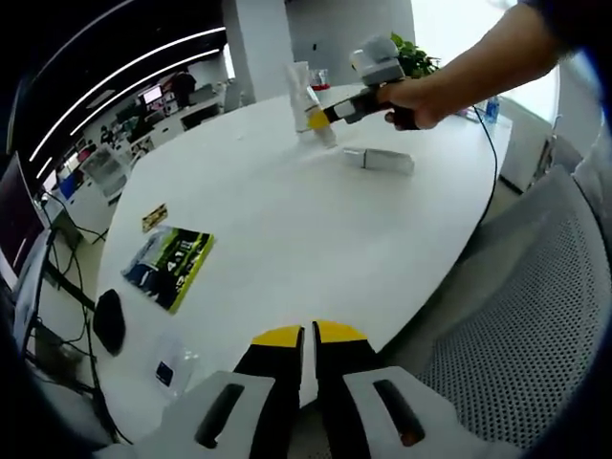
farther of the green-and-black pamphlet at (170,269) and the small gold packet at (155,216): the small gold packet
the tube at (299,83) minus the surface at (247,246) depth: 8.3 centimetres
the surface at (468,188) depth value: 26.1 centimetres
the small gold packet at (155,216) to the pale silver-and-white product at (379,161) dist: 42.0 centimetres
real distance the tube at (299,83) to the green-and-black pamphlet at (170,269): 38.3 centimetres
3D distance between the surface at (175,222) and the surface at (247,246): 16.4 centimetres
depth of the surface at (261,112): 74.2 centimetres
